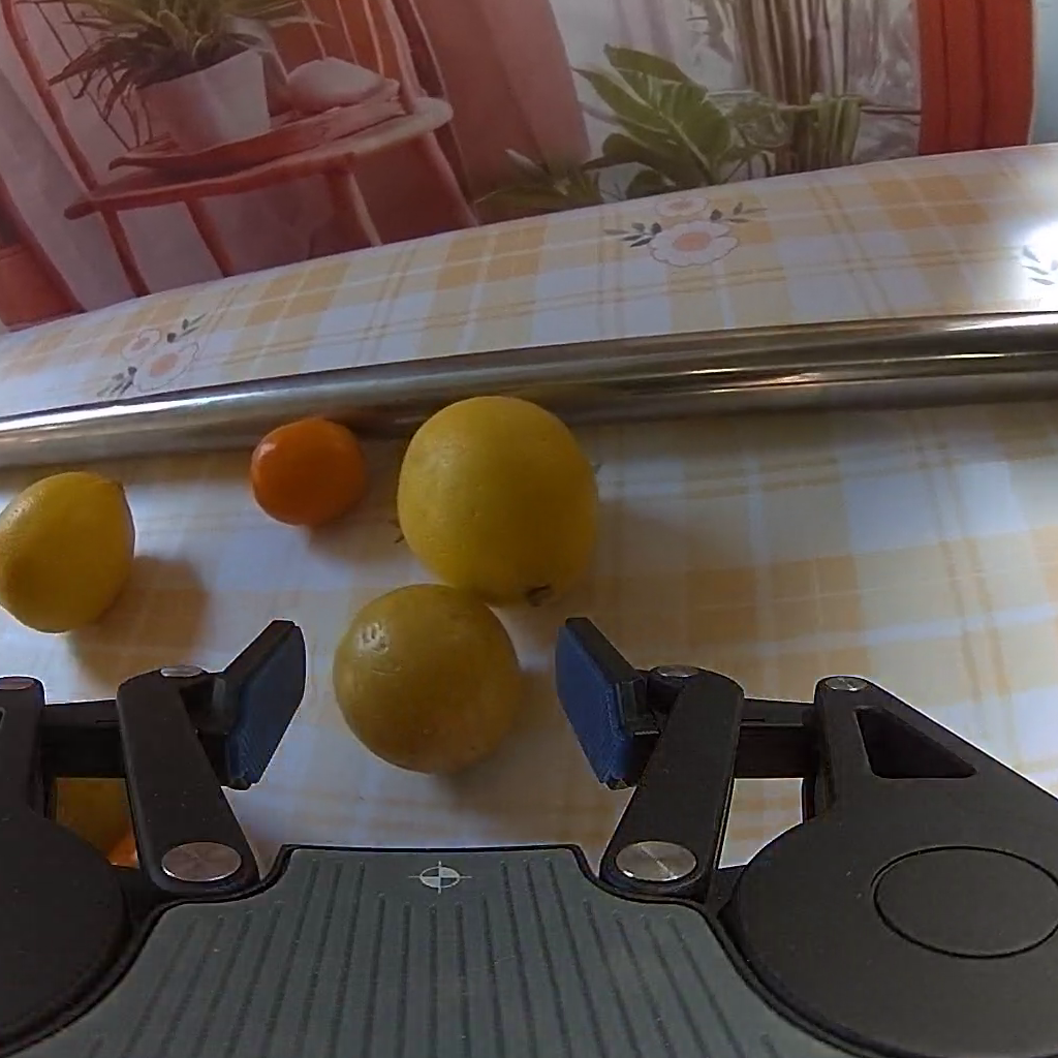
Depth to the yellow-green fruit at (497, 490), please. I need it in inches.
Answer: 7.5 inches from the camera.
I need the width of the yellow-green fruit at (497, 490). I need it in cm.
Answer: Maybe 5.2 centimeters.
